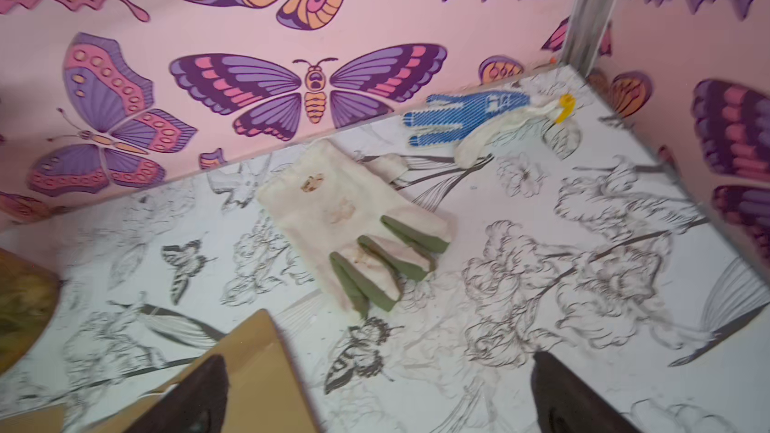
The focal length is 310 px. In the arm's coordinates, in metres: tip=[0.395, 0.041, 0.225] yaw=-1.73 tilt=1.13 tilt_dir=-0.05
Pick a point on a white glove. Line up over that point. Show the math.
White glove: pixel (360, 235)
Spot straight below the gripper: (441, 422)
Gap right in the picture: about -0.074 m
Gap up in the picture: about 0.171 m
Picture right, in the arm's axes = (cos(yaw), sin(yaw)) = (cos(-1.73), sin(-1.73)) = (-0.159, -0.987)
Picture up, in the arm's axes = (-sin(yaw), cos(yaw)) = (0.987, -0.159)
Move = gap right * picture right + gap up * picture up = -0.074 * (-0.159, -0.987) + 0.171 * (0.987, -0.159) = (0.181, 0.046) m
Target = tip + move = (0.395, 0.041) + (0.181, 0.046) = (0.576, 0.087) m
Distance to move = sqrt(0.181^2 + 0.046^2) = 0.187 m
Lined up before the move (within 0.02 m)? 0.187 >= 0.02, so no
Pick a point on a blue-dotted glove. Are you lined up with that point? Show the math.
Blue-dotted glove: pixel (452, 116)
Spot straight below the gripper: (441, 422)
Gap right in the picture: about 0.055 m
Gap up in the picture: about 0.324 m
Picture right, in the arm's axes = (cos(yaw), sin(yaw)) = (cos(-1.73), sin(-1.73)) = (-0.159, -0.987)
Picture up, in the arm's axes = (-sin(yaw), cos(yaw)) = (0.987, -0.159)
Move = gap right * picture right + gap up * picture up = 0.055 * (-0.159, -0.987) + 0.324 * (0.987, -0.159) = (0.311, -0.106) m
Target = tip + move = (0.395, 0.041) + (0.311, -0.106) = (0.706, -0.065) m
Distance to move = sqrt(0.311^2 + (-0.106)^2) = 0.329 m
Lined up (within 0.02 m)? 0.329 >= 0.02, so no
